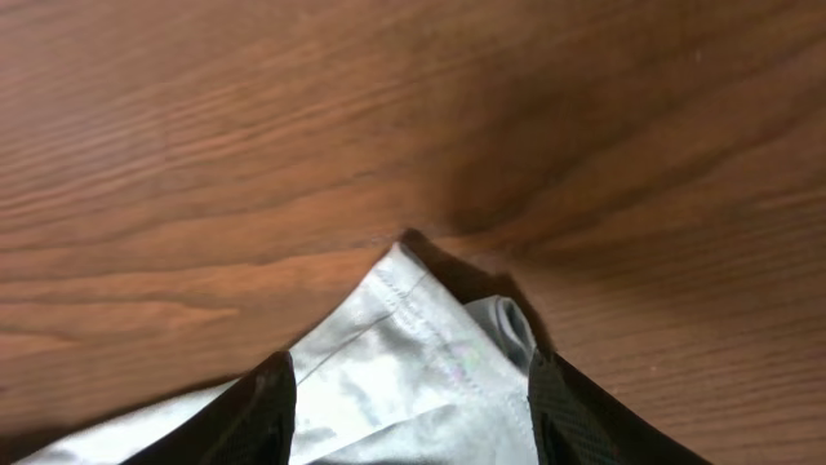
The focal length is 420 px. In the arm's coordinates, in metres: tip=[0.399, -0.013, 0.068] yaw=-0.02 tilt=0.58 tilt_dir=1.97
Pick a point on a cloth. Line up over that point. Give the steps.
Cloth: at (411, 363)
Spot straight below the gripper: (453, 340)
Offset right in the picture ≈ -0.017 m
Offset up in the picture ≈ -0.009 m
Picture right, in the arm's axes = (cos(yaw), sin(yaw)) = (cos(-0.02), sin(-0.02)) = (1.000, -0.020)
Picture up, in the arm's axes = (-sin(yaw), cos(yaw)) = (0.020, 1.000)
Move = offset right × picture right + offset up × picture up = -0.017 × (1.000, -0.020) + (-0.009) × (0.020, 1.000) = (-0.017, -0.009) m
New position = tip + move = (0.399, -0.013) + (-0.017, -0.009) = (0.382, -0.022) m
Distance to move = √((-0.017)² + (-0.009)²) = 0.019 m
Lined up before moving (within 0.02 m)? 0.019 < 0.02, so yes
